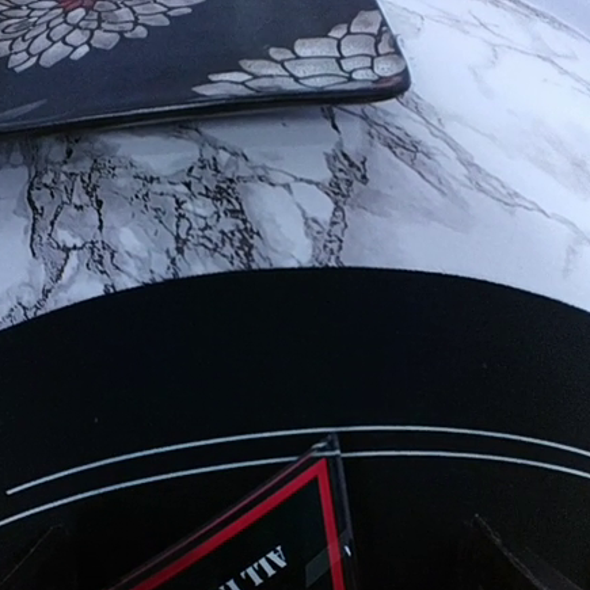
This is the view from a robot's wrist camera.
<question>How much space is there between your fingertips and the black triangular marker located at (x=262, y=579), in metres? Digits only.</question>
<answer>0.006</answer>
